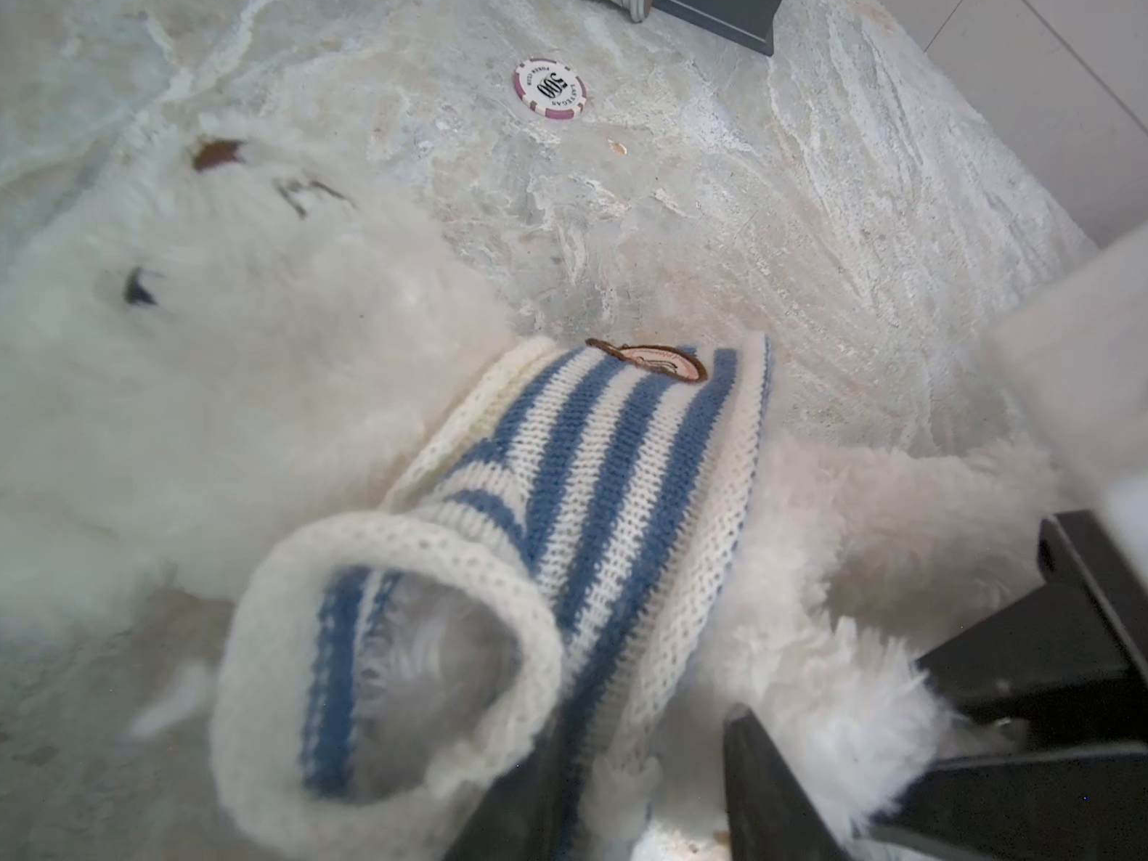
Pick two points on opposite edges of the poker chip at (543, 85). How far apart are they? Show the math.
Physical span ≈ 4.1 cm
Edge pixels: (513, 76), (587, 100)
Span in the image = √((587 - 513)² + (100 - 76)²) = 78 px
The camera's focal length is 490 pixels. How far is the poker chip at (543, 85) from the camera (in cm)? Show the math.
Depth = focal length · physical span / span in the image = 490 · 4.1 / 78 = 25.8 cm
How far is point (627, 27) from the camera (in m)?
0.314
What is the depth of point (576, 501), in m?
0.102
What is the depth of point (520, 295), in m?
0.227
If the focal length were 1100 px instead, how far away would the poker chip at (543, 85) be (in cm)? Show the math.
Depth = focal length · physical span / span in the image = 1100 · 4.1 / 78 = 57.8 cm
